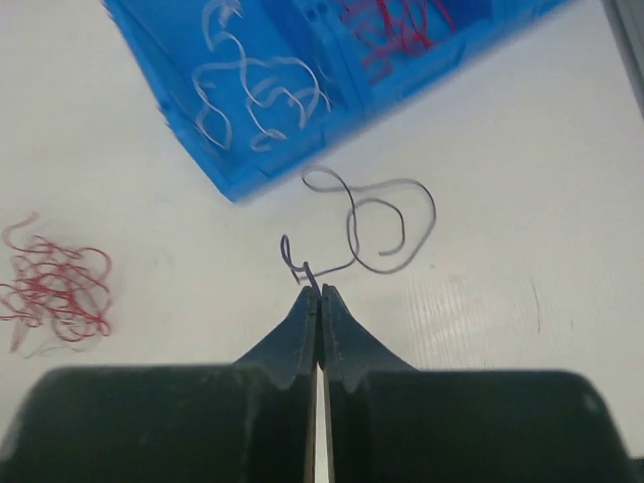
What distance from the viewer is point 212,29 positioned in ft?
1.476

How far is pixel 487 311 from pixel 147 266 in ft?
1.133

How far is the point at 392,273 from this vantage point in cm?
37.7

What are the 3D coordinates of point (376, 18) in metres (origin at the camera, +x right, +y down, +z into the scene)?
(0.059, -0.251, 0.428)

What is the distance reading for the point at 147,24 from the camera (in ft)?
1.362

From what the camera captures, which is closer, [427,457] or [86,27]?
[427,457]

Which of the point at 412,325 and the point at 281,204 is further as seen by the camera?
the point at 281,204

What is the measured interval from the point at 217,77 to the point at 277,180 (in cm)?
14.4

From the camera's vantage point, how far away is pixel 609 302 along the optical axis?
343 millimetres

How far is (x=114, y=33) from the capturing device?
1.593 ft

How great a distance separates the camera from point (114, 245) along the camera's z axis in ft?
1.405

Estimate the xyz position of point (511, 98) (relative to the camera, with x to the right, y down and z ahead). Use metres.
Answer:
(0.190, -0.150, 0.393)

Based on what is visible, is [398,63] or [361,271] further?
[398,63]

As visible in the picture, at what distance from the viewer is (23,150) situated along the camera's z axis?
0.471 m

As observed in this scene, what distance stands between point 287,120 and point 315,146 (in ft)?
0.206

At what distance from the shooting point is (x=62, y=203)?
448 mm

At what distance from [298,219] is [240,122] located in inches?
5.06
